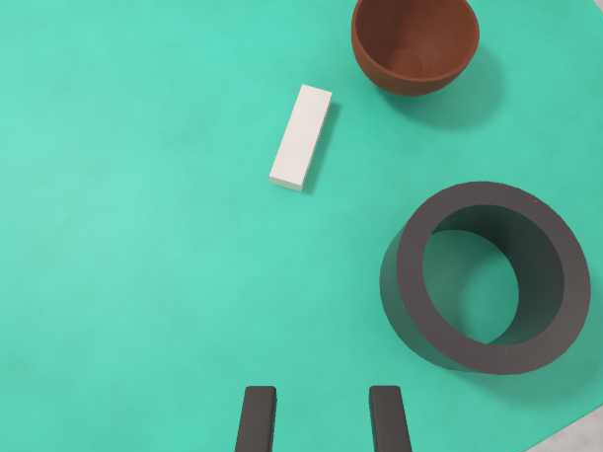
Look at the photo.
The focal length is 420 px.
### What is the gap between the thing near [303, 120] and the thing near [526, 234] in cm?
6.8

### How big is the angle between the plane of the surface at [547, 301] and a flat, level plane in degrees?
90

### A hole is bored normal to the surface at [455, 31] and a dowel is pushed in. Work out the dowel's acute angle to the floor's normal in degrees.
68

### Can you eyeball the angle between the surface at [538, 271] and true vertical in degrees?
0

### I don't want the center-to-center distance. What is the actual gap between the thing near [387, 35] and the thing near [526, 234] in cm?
7.1

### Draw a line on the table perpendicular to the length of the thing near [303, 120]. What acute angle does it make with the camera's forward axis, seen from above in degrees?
73

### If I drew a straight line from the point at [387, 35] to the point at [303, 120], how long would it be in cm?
9.6

